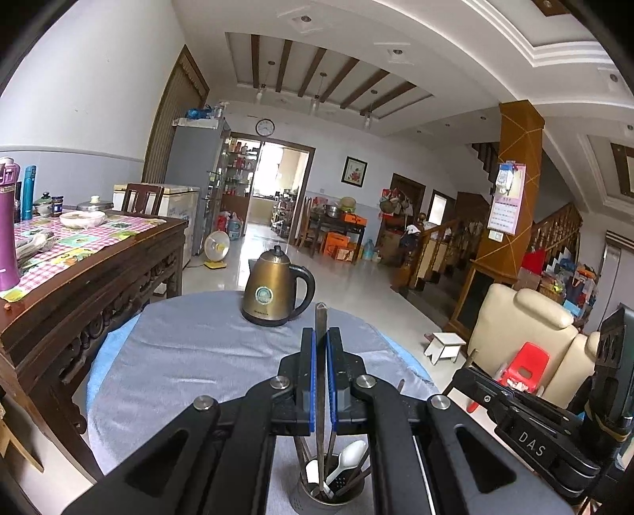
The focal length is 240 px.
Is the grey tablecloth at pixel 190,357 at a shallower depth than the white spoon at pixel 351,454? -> no
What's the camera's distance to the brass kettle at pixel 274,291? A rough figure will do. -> about 0.7 m
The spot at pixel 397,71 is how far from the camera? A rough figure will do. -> about 1.9 m
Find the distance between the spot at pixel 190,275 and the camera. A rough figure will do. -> about 2.3 m
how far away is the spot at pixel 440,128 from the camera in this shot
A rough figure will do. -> about 3.4 m
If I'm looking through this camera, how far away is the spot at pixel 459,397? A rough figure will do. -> about 1.3 m
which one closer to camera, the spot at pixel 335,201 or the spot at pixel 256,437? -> the spot at pixel 256,437
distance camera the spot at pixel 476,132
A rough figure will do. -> about 3.0 m
